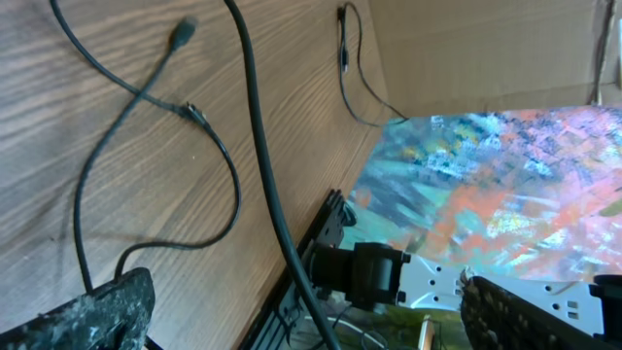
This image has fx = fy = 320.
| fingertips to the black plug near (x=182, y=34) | 0.314 metres. |
